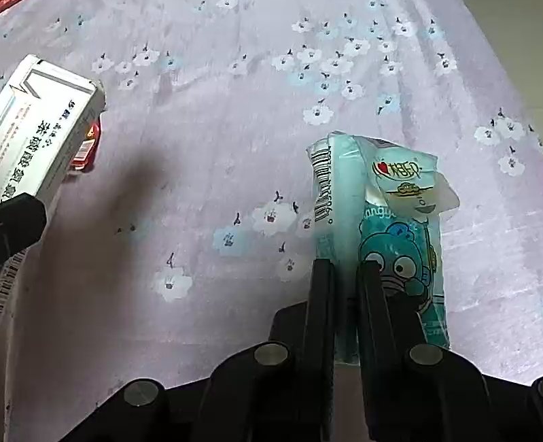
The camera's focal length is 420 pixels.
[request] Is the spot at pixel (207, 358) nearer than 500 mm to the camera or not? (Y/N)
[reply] Y.
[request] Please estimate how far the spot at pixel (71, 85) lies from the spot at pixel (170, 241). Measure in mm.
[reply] About 126 mm.
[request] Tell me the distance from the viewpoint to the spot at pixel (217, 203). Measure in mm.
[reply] Close to 269 mm.
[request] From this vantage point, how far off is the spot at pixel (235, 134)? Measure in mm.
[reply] 296 mm.
